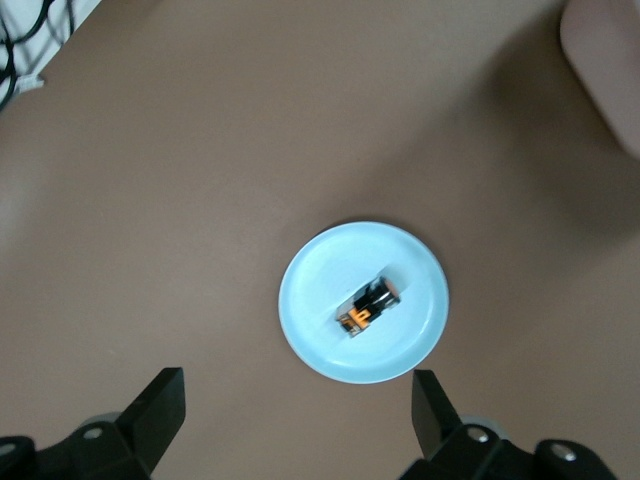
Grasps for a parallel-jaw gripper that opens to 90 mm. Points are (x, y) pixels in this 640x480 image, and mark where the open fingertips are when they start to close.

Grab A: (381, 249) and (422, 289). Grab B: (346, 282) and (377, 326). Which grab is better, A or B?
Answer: B

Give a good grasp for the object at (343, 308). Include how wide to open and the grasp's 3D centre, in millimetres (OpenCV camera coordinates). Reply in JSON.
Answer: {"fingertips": [[336, 326], [398, 278]], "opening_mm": 88, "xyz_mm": [49, 65, 434]}

